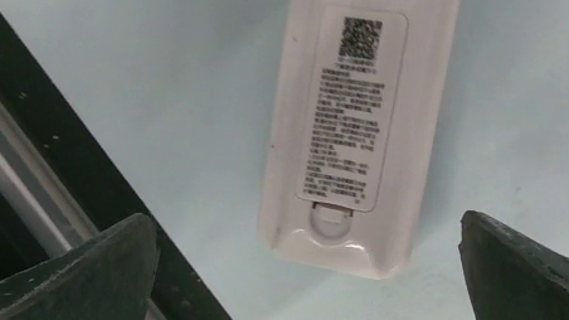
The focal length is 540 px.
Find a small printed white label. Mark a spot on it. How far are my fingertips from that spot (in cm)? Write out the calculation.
Where the fingertips would meet: pixel (307, 224), depth ≈ 14.9 cm
Small printed white label: pixel (361, 34), depth ≈ 15.1 cm
Forward = object depth − fingertip depth = 15.1 − 14.9 = 0.2 cm
Right of the fingertips ≈ 1.5 cm
Down from the fingertips ≈ -5.3 cm
Total distance = √(forward² + right² + down²) = √(0.2² + 1.5² + (-5.3)²) = 5.5 cm
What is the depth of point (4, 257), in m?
0.201
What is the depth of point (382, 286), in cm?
18.0
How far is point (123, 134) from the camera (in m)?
0.195
